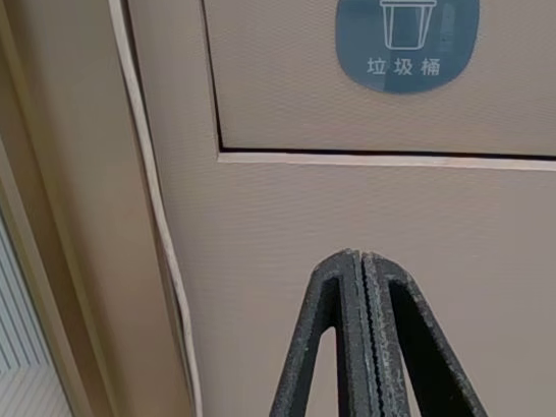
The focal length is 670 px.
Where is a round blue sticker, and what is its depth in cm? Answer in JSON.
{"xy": [407, 1], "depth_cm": 45.7}
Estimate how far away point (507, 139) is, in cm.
53.0
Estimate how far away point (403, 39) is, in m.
0.48
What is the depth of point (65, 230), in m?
0.53
